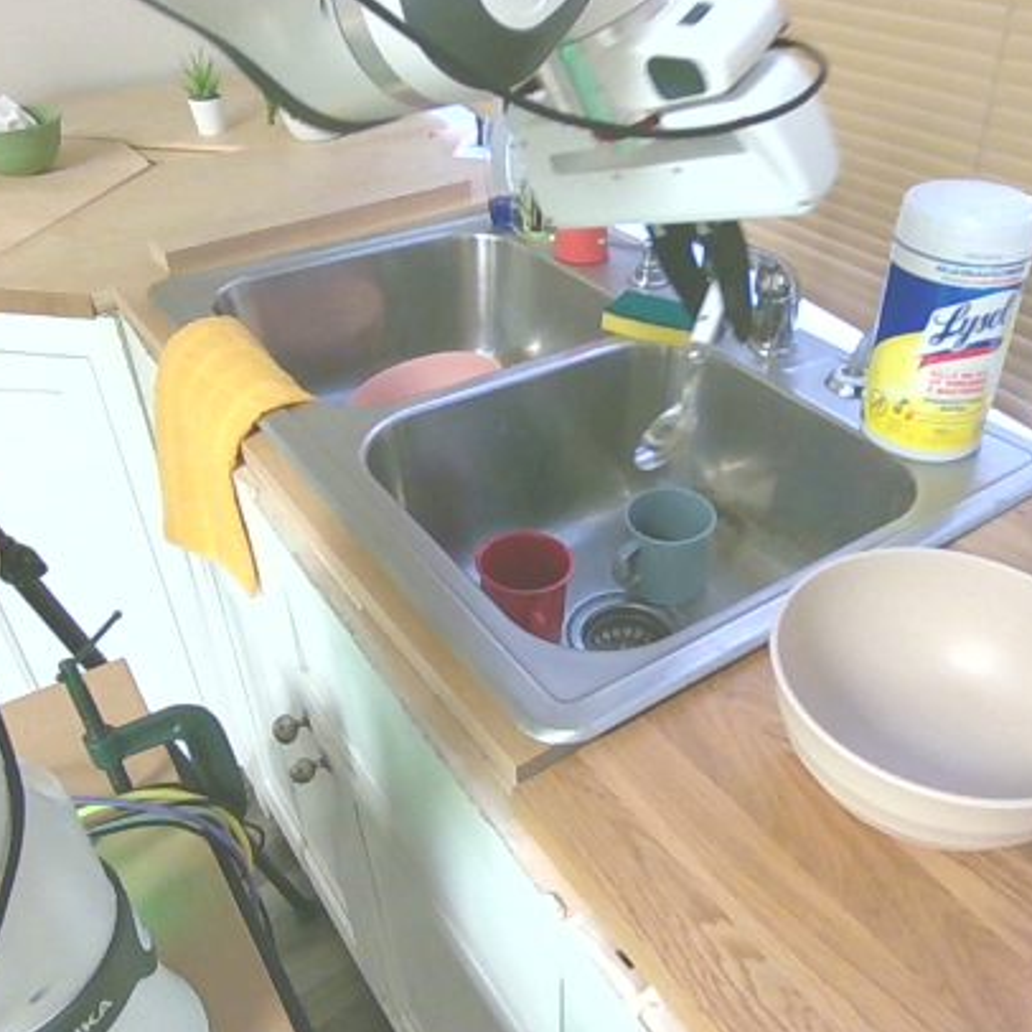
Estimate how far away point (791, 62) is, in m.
0.487
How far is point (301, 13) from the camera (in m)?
0.446
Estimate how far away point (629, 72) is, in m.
0.490
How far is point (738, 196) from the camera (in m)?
0.536
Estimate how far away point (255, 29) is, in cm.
46.0
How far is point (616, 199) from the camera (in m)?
0.595
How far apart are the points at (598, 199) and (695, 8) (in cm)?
13.8
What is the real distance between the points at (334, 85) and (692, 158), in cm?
18.8
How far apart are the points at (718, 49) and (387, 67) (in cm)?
15.1
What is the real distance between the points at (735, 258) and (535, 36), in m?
0.214
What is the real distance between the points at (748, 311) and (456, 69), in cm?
26.4
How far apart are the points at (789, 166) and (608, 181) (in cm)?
12.7
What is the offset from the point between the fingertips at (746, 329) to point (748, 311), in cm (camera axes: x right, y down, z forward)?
-0.2, -0.7, -2.0
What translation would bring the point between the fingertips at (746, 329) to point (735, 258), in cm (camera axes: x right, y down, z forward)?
-1.4, -3.3, -4.9
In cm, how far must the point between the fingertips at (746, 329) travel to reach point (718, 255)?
6.8
